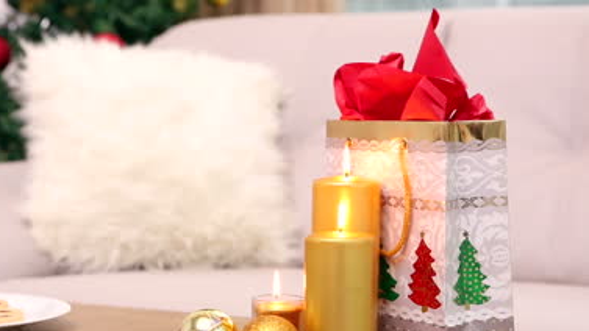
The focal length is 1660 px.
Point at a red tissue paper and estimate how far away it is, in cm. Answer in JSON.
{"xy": [408, 88], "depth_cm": 156.4}
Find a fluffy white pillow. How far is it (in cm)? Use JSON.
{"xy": [155, 156], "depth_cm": 249.4}
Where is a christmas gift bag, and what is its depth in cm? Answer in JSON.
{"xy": [433, 208], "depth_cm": 150.5}
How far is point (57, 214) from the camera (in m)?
2.468
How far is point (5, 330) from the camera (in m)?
1.680
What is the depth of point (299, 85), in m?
2.698
